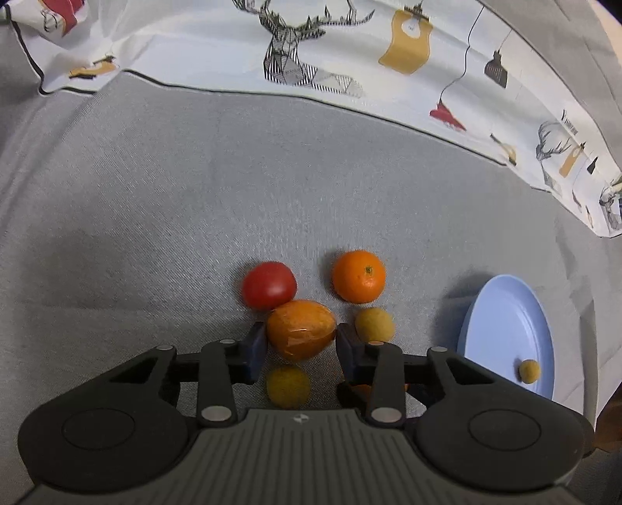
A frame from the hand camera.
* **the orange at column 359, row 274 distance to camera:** 19 cm.
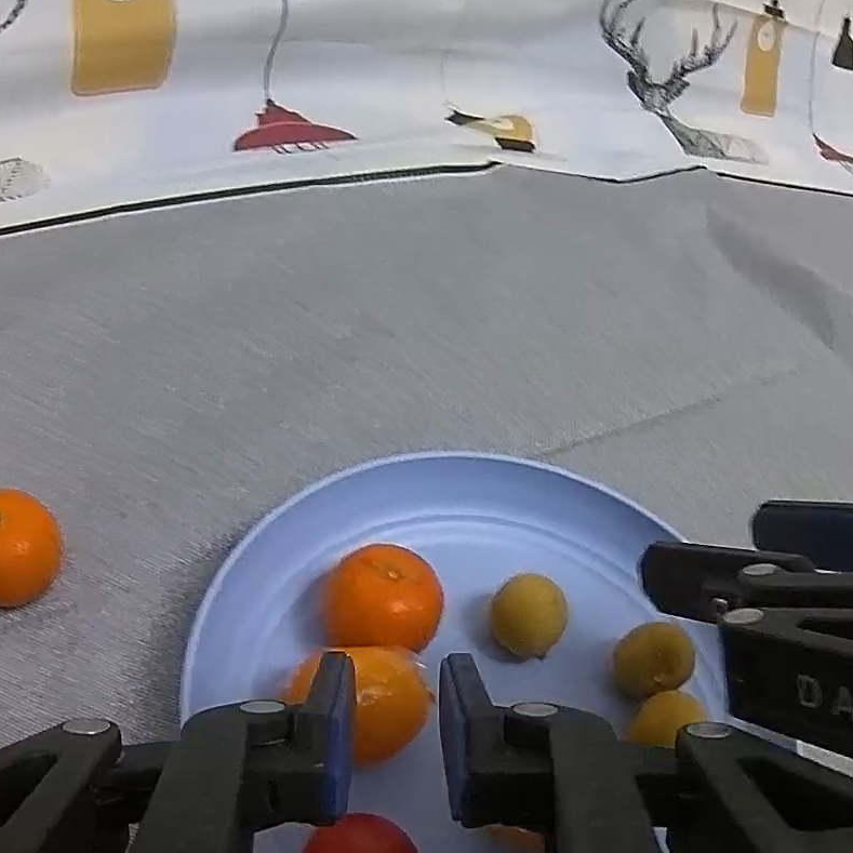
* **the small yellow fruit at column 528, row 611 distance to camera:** 26 cm.
